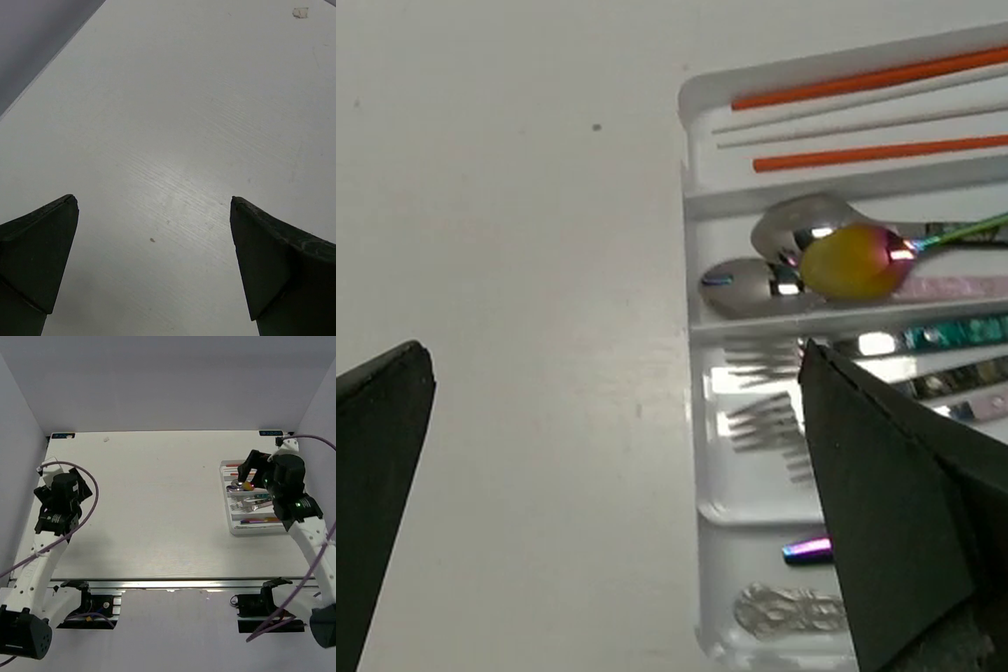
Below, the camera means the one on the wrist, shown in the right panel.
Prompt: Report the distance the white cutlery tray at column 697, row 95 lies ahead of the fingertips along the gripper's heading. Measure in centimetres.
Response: 28.7 cm

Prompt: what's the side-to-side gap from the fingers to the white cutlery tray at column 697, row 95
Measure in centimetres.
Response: 3.8 cm right

